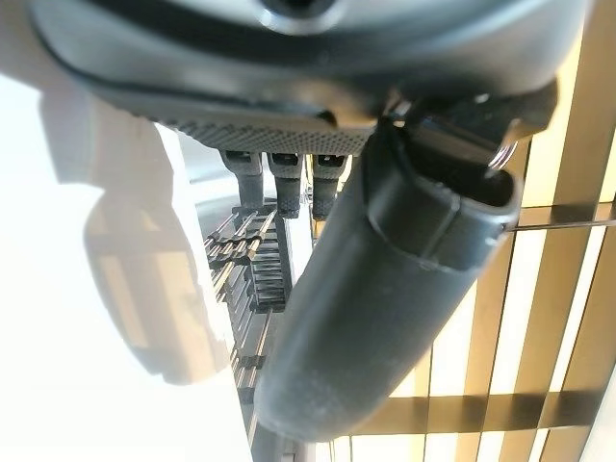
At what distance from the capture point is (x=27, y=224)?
6.0 centimetres

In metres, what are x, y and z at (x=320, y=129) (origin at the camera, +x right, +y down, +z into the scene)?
(0.000, -0.024, 0.062)

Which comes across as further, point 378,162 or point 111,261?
point 111,261

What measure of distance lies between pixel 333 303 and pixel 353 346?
0.01m

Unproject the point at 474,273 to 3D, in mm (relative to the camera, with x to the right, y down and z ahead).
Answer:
(30, 6, 58)

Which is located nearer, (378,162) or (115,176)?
(378,162)

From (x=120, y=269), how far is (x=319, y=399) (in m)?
0.07

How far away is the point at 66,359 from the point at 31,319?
0.048 feet

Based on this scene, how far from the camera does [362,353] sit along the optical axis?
65 millimetres

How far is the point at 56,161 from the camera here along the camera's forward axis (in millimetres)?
61

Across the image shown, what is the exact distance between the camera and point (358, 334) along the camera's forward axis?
0.06 metres

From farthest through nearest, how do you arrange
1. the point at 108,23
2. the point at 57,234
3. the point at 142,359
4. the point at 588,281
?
the point at 588,281 → the point at 142,359 → the point at 57,234 → the point at 108,23

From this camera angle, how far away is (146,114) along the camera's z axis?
6.2 cm

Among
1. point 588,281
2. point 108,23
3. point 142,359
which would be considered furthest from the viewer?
point 588,281

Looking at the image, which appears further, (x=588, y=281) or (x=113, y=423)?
(x=588, y=281)

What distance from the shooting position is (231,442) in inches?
5.92

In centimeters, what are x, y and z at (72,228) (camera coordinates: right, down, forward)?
(-6.0, -0.4, 7.0)

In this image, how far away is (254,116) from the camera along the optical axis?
0.06 m

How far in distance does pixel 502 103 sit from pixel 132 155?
3.39 inches

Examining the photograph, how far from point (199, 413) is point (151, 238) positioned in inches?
3.03

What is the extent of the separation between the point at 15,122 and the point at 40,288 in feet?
0.11

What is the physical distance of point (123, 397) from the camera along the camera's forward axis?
87 mm

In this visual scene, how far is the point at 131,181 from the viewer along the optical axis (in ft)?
0.27
